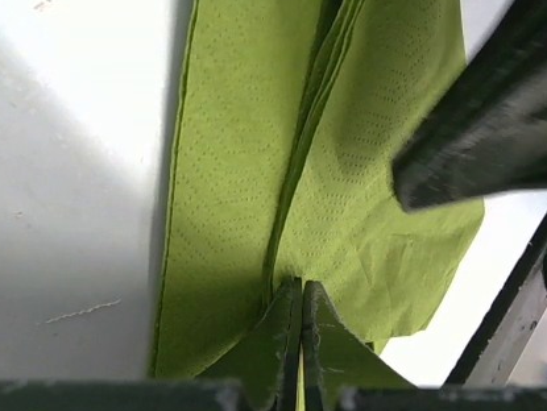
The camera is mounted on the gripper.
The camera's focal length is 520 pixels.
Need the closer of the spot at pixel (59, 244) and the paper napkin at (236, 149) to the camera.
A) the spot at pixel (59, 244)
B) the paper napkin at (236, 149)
A
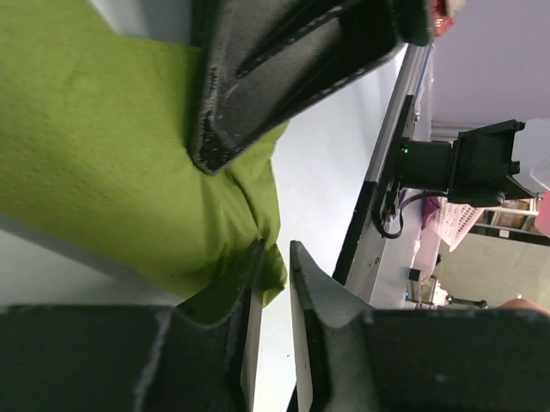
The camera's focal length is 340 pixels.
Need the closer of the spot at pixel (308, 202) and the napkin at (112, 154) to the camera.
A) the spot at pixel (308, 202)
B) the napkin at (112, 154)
B
